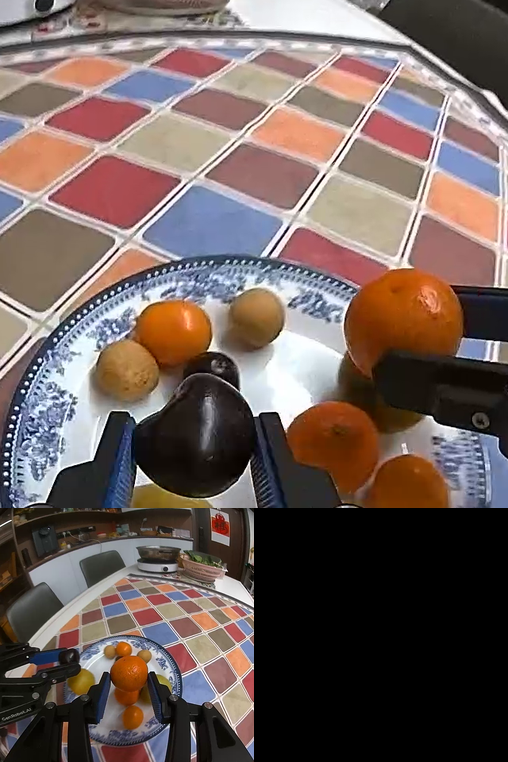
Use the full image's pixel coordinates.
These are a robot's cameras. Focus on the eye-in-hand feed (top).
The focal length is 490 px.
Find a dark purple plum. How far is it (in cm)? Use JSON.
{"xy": [195, 446], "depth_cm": 10.8}
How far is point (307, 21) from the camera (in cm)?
64.7
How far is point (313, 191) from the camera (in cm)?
33.9
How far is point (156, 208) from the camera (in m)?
0.313
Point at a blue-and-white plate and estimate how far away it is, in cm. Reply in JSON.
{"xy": [73, 391], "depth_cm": 21.2}
